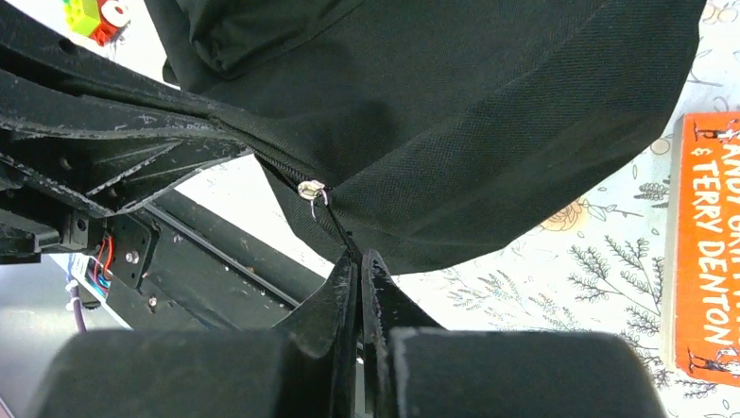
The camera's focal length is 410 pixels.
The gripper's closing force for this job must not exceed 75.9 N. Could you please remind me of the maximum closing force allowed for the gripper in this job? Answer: The maximum closing force allowed is 75.9 N.
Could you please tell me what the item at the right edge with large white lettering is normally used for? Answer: Reading
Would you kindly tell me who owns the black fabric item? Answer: I'm sorry, but I can't tell who owns the black fabric item from this photo.
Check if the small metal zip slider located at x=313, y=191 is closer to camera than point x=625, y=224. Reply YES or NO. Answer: YES
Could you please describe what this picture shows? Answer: A dark gripper is at a zip on a piece of black fabric, which lies on a white surface with a plant pattern beside an orange book, with colourful plastic pieces at the top left and a black mechanical structure with wires on the left.
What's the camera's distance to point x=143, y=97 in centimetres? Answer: 17.0
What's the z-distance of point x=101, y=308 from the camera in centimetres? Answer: 47.0
